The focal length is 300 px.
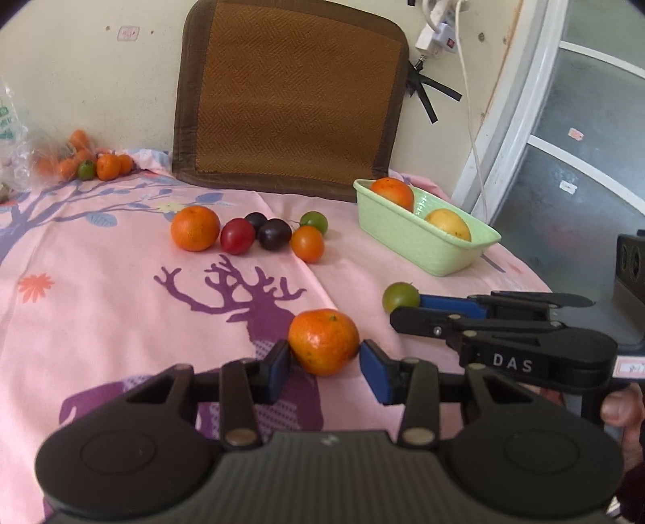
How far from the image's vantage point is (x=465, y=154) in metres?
0.65

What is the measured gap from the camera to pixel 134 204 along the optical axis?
267 mm

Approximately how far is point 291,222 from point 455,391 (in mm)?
270

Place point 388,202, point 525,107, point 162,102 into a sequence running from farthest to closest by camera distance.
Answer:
point 525,107 > point 162,102 > point 388,202

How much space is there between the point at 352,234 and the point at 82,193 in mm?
335

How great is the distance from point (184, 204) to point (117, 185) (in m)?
0.12

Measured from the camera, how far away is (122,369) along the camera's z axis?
0.12 m

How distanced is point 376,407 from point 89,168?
432mm

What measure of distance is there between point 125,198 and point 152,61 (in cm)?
23.6

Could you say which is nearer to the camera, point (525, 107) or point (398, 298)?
point (398, 298)

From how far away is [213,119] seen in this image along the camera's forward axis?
15.46 inches

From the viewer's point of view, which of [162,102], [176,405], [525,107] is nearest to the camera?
[176,405]

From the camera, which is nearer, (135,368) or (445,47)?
(135,368)

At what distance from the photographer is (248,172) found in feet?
1.45

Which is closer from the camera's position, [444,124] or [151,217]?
[151,217]

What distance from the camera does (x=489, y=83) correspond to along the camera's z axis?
0.54 metres

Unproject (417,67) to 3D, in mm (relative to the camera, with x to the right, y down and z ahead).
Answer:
(168, -401, 456)

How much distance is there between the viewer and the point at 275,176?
1.403 ft

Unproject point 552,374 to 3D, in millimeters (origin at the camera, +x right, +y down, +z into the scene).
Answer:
(100, 44, 101)

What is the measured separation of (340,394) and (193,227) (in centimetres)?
16.2

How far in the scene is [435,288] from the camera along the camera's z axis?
0.966 feet

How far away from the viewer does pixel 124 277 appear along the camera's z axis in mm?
176

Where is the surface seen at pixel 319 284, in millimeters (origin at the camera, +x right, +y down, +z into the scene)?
(-7, 6, 231)
